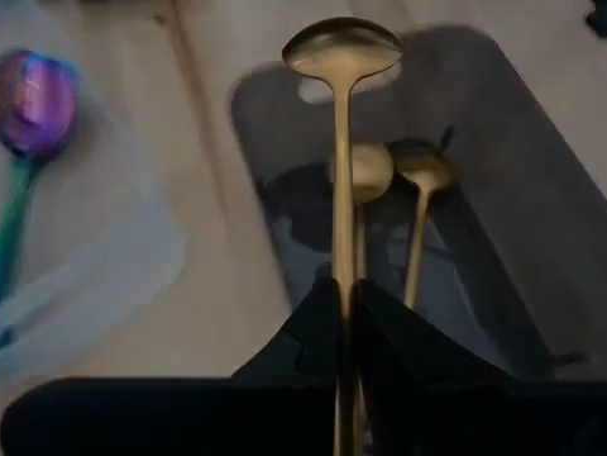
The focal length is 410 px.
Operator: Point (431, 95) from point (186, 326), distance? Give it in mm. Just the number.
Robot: 198
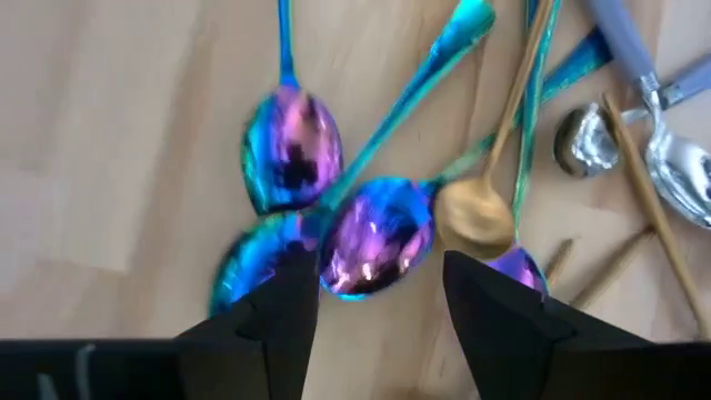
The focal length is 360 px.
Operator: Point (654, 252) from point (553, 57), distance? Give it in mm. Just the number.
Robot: 112
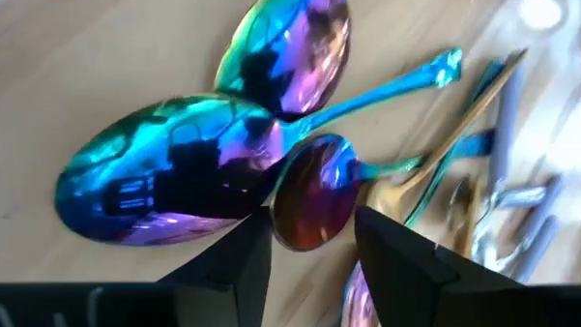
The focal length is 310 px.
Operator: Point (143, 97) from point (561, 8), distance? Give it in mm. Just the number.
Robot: 330
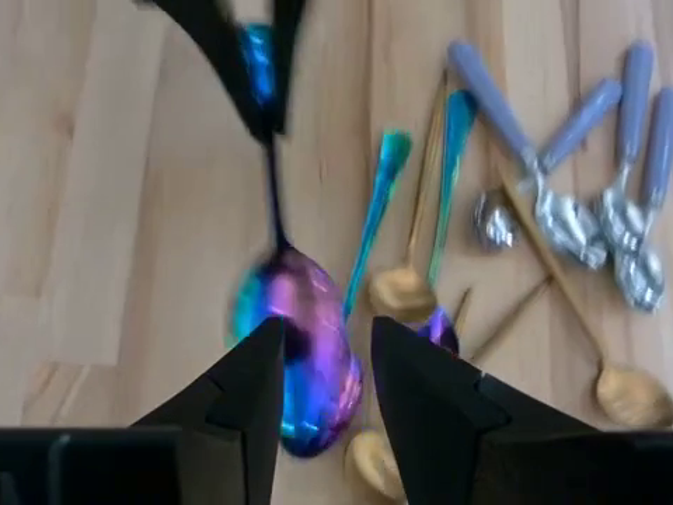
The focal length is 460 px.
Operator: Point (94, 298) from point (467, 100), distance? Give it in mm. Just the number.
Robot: 264
